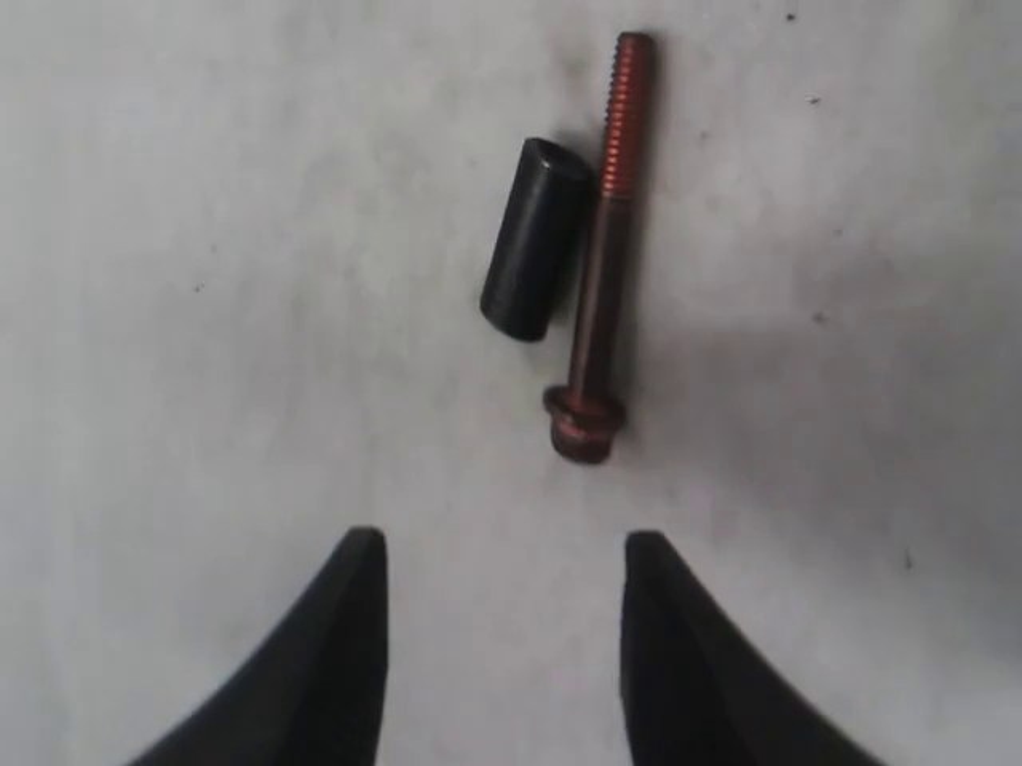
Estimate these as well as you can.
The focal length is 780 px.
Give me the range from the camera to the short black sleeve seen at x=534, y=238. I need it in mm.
179 millimeters
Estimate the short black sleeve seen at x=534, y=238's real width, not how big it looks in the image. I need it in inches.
0.7 inches
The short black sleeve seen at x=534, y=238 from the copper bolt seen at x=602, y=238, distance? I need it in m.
0.016 meters
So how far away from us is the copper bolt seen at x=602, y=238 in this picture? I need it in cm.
17.8 centimeters
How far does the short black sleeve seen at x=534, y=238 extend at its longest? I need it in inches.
1.8 inches
